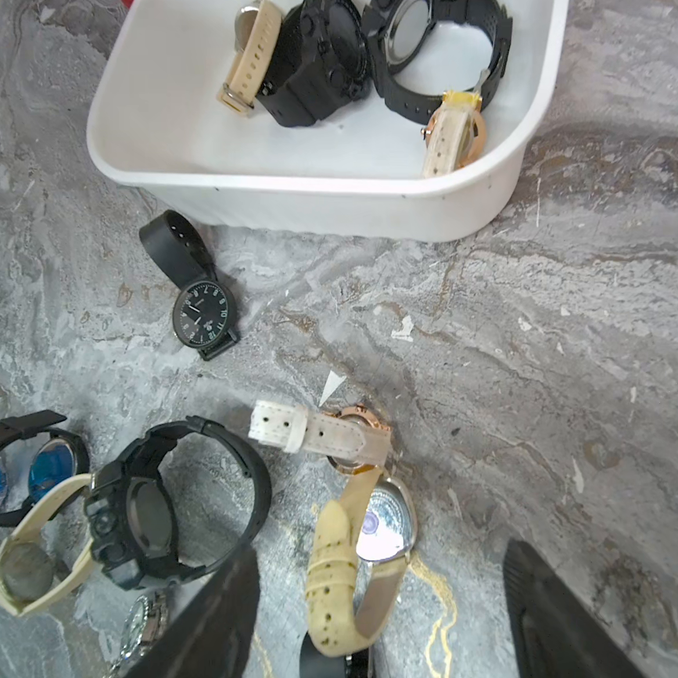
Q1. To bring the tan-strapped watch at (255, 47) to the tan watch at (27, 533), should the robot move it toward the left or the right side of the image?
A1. Left.

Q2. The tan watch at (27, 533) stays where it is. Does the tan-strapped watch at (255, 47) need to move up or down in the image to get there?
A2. Down.

